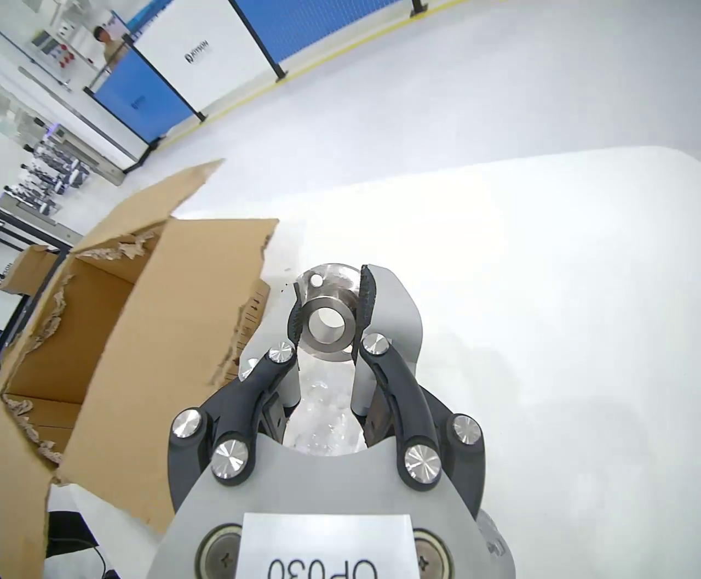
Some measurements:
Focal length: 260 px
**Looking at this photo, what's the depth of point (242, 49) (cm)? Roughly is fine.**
I'd estimate 248 centimetres.

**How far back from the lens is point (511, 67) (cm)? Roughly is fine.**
It's roughly 119 centimetres from the lens.

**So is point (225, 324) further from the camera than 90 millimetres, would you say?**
Yes

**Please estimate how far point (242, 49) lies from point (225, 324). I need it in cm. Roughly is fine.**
Just about 339 centimetres.

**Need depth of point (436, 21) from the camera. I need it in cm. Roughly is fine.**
It's roughly 171 centimetres from the lens.

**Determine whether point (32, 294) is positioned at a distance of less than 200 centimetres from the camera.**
Yes

